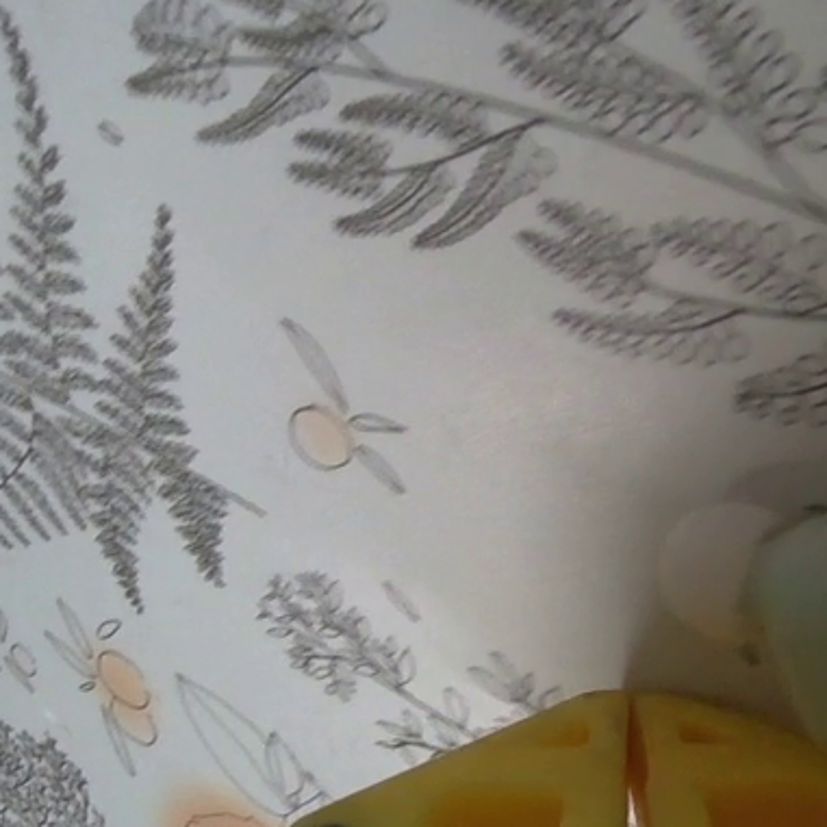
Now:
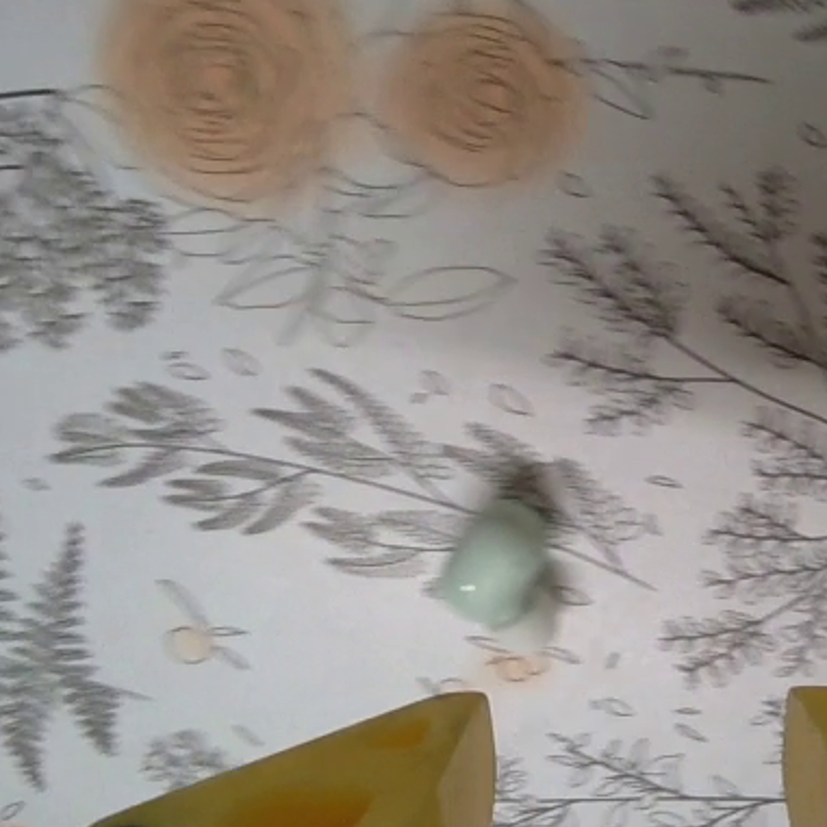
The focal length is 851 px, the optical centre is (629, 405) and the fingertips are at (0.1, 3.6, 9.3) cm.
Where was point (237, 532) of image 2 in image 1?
[404, 243]
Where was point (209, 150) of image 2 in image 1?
out of view
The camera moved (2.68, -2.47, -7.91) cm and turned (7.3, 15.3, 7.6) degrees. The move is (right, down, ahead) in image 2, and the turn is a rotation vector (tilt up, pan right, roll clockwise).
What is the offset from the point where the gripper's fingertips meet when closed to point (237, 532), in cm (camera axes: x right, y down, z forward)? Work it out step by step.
Same point in image 1: (404, 243)
Lens distortion: small
Corrected for the turn = (404, 243) rotated by (-7.3, -15.3, -7.6) degrees = (126, 391)
Disparity in y = 391 − 532 = -141 px
Pixels from centre = 391 − 405 = -14 px
Depth = (focal length × move down − pixels from centre × move ahead) / disparity = (851 × (-2.47) − (-14) × (-7.91)) / (-141) = (-2101.97 − 110.74) / (-141) = -2212.71 / (-141) = 15.7 cm
Right of the camera = (x − centre x) × depth / focal length = (237 − 629) × 15.7 / 851 = -7.2 cm
Down from the camera = (y − centre y) × depth / focal length = (532 − 405) × 15.7 / 851 = 2.3 cm
Offset = (right, down, depth) − fingertips = (-7.2, 2.3, 15.7) − (0.1, 3.6, 9.3) = (-7.3, -1.3, 6.4) cm
Would the fingertips close on that exact spot? no
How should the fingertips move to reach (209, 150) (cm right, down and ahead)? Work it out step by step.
Same point in image 1: out of view, so can't triangulate
Estimated depth ≈ 13.8 cm
Right of the camera = (x − centre x) × depth / focal length = (209 − 629) × 13.8 / 851 = -6.8 cm
Down from the camera = (y − centre y) × depth / focal length = (150 − 405) × 13.8 / 851 = -4.1 cm
Offset = (right, down, depth) − fingertips = (-6.8, -4.1, 13.8) − (0.1, 3.6, 9.3) = (-6.9, -7.7, 4.5) cm
Would the fingertips close on that exact spot? no
